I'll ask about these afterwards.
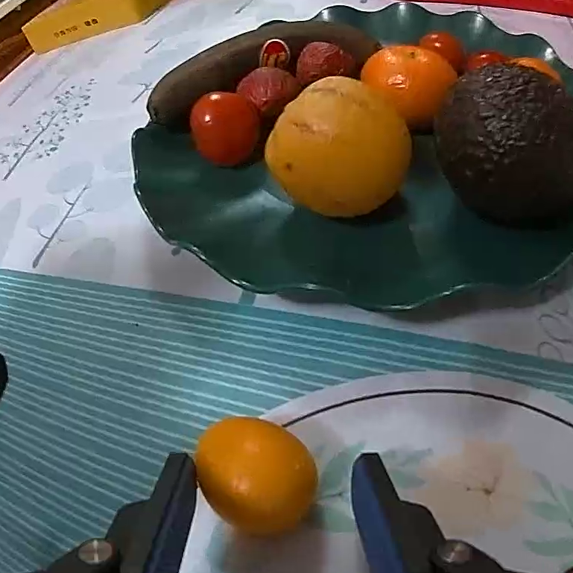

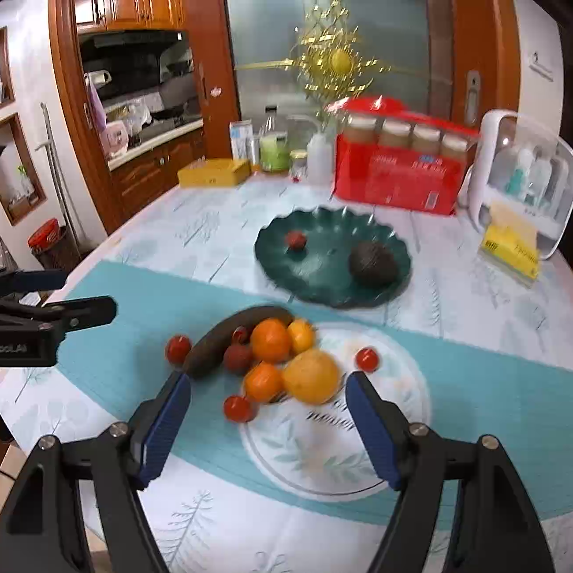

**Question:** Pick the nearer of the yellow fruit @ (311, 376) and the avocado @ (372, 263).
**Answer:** yellow fruit

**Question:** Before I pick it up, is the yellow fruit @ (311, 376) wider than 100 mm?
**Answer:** no

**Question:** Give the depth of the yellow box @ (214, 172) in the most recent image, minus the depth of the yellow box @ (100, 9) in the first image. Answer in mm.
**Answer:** 248

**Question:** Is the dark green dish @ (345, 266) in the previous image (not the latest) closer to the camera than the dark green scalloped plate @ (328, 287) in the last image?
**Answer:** yes

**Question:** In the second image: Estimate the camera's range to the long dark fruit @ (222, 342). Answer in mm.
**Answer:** 286

